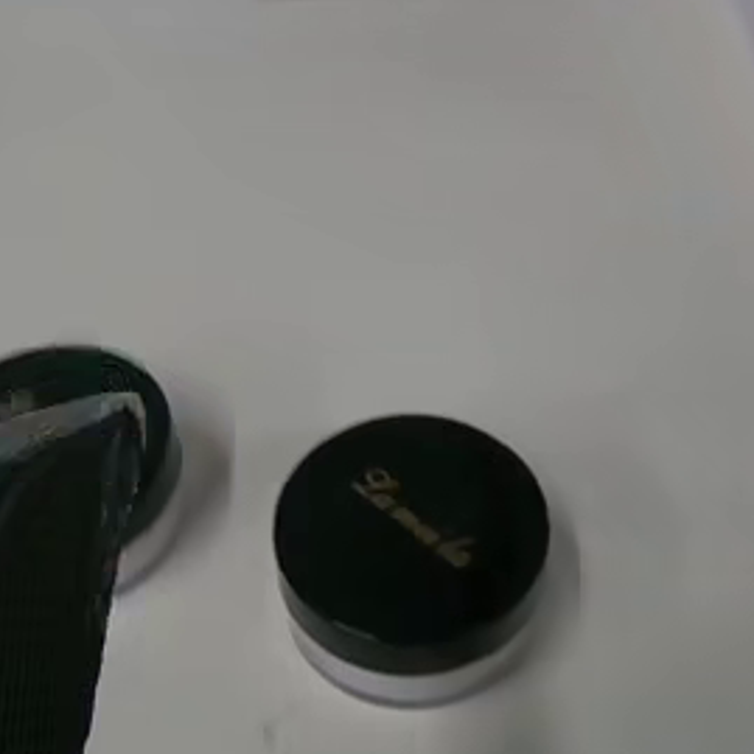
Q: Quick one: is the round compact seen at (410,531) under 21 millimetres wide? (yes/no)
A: no
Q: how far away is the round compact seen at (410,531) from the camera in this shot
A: about 8.1 inches
